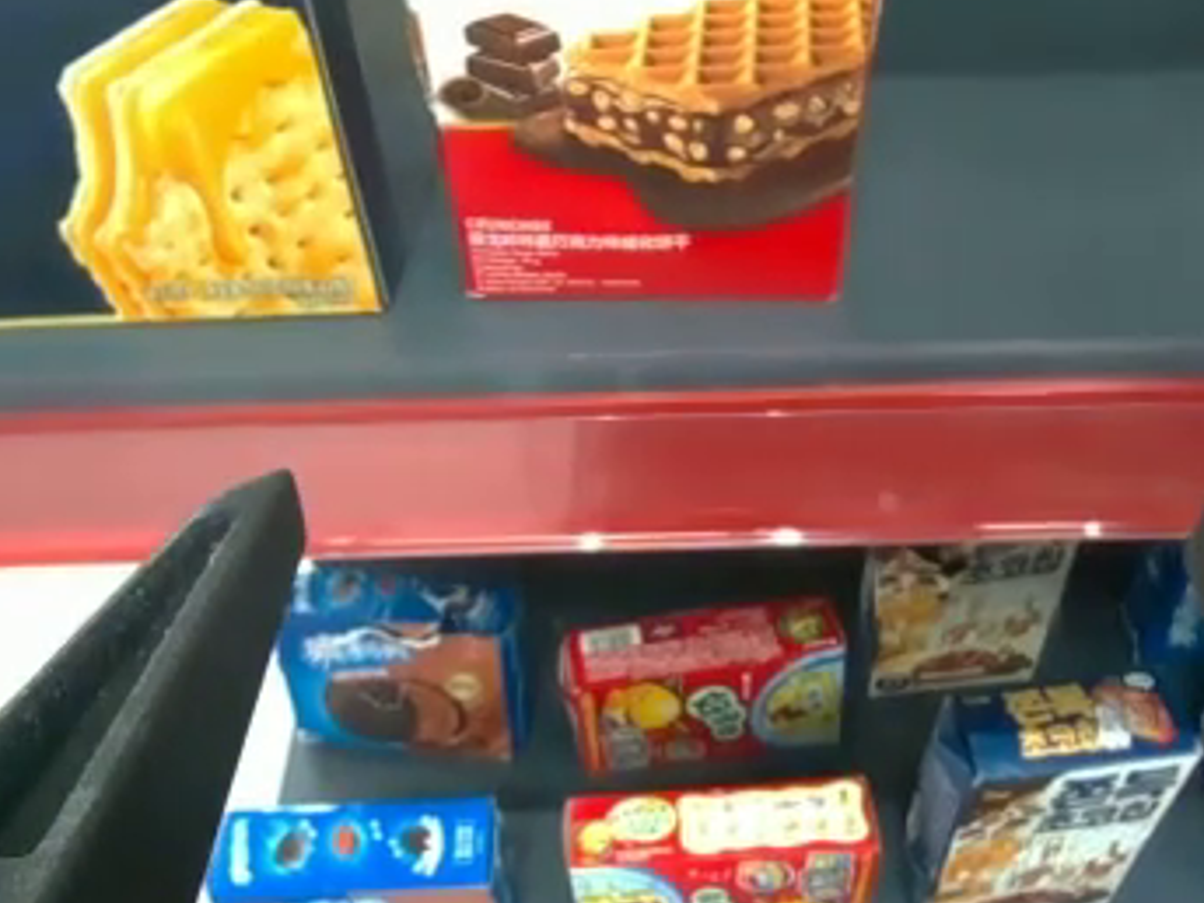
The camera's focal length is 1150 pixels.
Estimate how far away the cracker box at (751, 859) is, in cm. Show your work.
True size ≈ 13.1 cm
Edge pixels: (573, 872), (877, 850)
Size in the image = √((877 - 573)² + (872 - 850)²) = 305 px
Depth = focal length · true size / size in the image = 1150 · 13.1 / 305 = 49.4 cm
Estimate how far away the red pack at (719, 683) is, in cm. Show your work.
True size ≈ 13.6 cm
Edge pixels: (566, 701), (845, 670)
Size in the image = √((845 - 566)² + (701 - 670)²) = 281 px
Depth = focal length · true size / size in the image = 1150 · 13.6 / 281 = 55.7 cm
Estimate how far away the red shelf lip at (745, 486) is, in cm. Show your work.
True size ≈ 3.7 cm
Edge pixels: (743, 390), (747, 544)
Size in the image = √((747 - 743)² + (544 - 390)²) = 154 px
Depth = focal length · true size / size in the image = 1150 · 3.7 / 154 = 27.6 cm
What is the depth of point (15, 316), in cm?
26.8
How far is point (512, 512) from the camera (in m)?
0.27
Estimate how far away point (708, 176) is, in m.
0.24
